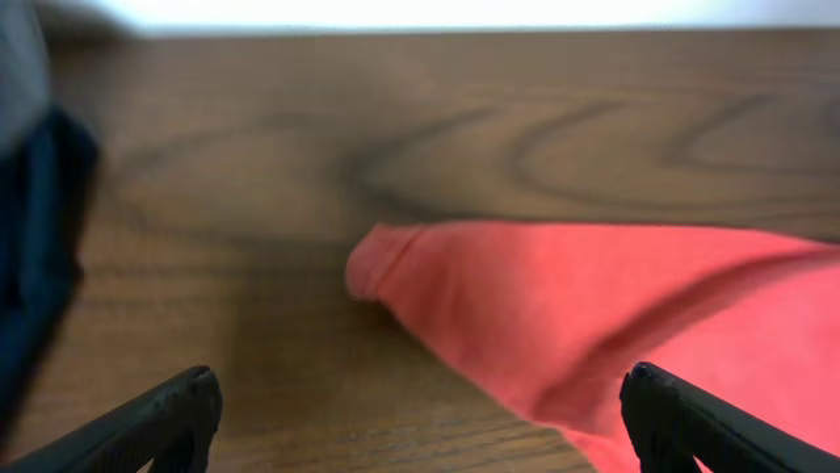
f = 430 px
Which way should the wrist camera pan, left or right, to bring the black garment at <47, 166> to the middle of the image?
=> left
Would the black garment at <47, 166> be on the left or right hand side of a person looking over the camera's shoulder?
=> left
